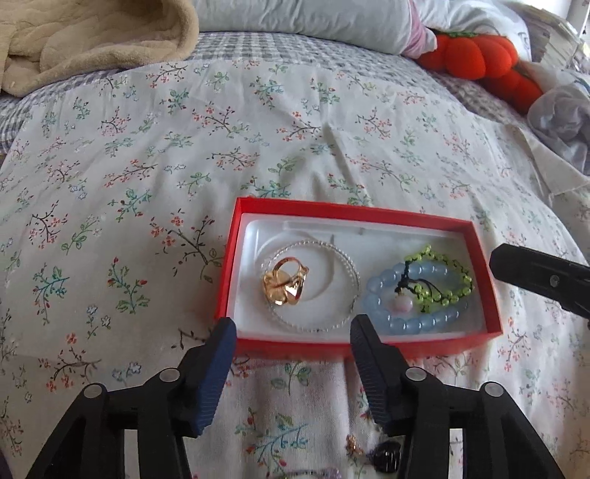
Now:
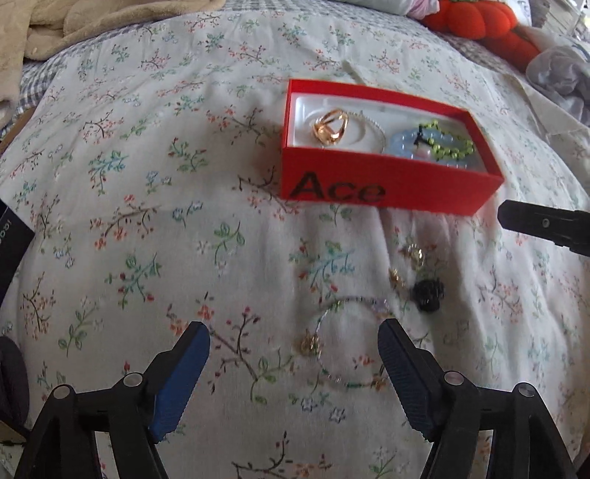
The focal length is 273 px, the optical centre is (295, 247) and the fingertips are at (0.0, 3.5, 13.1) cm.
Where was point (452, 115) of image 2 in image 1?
[449, 229]
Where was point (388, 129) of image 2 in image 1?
[365, 265]
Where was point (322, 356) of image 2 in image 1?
out of view
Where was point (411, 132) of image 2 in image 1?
[394, 271]
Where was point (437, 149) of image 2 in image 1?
[425, 295]
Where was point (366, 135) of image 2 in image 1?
[335, 279]
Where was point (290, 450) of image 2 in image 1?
out of view
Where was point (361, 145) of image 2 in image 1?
[325, 300]
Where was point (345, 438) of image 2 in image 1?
out of view
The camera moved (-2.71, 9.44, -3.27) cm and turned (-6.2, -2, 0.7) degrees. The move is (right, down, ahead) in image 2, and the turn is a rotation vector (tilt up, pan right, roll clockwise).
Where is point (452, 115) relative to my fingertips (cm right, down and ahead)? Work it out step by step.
Match in image 1: (449, 229)
Lens distortion: too large to triangulate
Depth ≈ 21.4 cm
Right of the camera ≈ 15.5 cm
Down from the camera ≈ -13.1 cm
Offset = (right, down, depth) − fingertips = (15.5, -13.1, 21.4) − (0.0, 3.5, 13.1) = (15.5, -16.6, 8.3) cm
Is that point where the fingertips would close? no
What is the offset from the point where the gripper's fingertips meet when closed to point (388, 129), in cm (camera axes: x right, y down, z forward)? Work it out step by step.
Match in image 1: (365, 265)
Lens distortion: too large to triangulate
Depth ≈ 20.8 cm
Right of the camera ≈ 8.0 cm
Down from the camera ≈ -10.2 cm
Offset = (right, down, depth) − fingertips = (8.0, -10.2, 20.8) − (0.0, 3.5, 13.1) = (8.0, -13.7, 7.7) cm
Is that point where the fingertips would close? no
